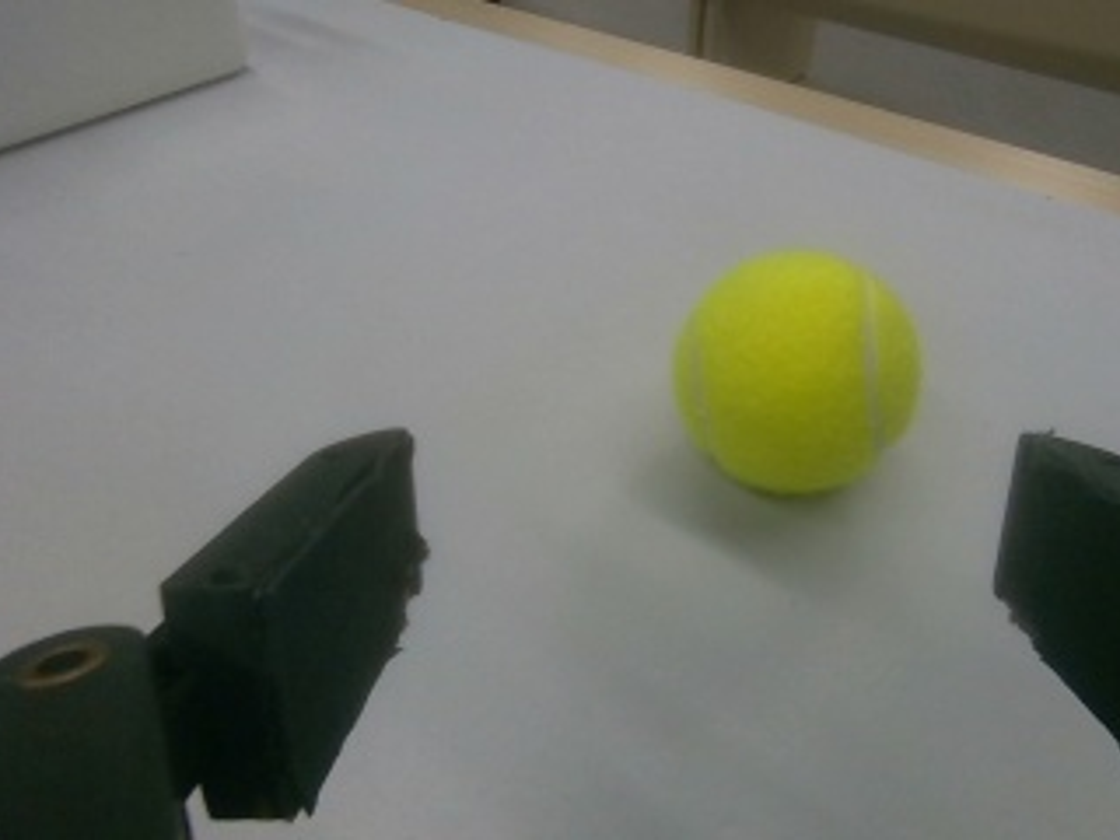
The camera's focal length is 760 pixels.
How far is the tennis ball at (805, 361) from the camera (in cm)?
19.9
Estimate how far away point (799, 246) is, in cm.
32.9
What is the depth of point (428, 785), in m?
0.172
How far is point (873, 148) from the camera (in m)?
0.396
